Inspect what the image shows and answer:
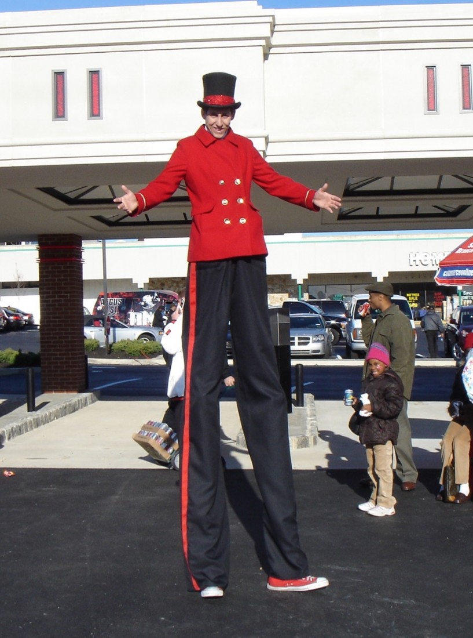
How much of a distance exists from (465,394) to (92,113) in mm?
4739

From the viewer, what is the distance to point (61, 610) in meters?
3.96

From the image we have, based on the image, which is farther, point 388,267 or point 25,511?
point 388,267

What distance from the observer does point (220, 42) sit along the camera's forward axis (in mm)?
8086

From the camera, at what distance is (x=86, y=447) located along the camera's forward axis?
910 cm

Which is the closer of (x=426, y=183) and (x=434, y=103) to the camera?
(x=434, y=103)

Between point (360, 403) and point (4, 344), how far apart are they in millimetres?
29732

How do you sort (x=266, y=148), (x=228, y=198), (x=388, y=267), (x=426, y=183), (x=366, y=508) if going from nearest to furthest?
(x=228, y=198), (x=366, y=508), (x=266, y=148), (x=426, y=183), (x=388, y=267)

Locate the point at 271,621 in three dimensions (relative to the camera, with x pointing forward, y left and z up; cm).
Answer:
(376, -17, -144)

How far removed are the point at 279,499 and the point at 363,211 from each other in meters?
8.64

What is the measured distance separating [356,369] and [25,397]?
10.4m

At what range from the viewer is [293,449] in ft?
28.2

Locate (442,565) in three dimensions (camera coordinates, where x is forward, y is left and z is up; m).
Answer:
(4.64, -1.21, -1.45)

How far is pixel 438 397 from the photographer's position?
14406 mm

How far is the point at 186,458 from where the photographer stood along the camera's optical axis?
4172 millimetres

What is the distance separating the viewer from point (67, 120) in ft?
27.0

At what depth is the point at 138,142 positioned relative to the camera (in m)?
8.09

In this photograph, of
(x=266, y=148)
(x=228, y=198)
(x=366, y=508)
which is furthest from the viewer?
(x=266, y=148)

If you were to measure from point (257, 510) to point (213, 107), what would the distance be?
320cm

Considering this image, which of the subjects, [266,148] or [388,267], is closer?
[266,148]

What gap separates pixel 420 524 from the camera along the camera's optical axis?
561 cm

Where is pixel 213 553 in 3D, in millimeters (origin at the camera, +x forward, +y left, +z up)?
(4113, 118, -1223)

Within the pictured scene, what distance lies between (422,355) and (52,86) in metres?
21.1
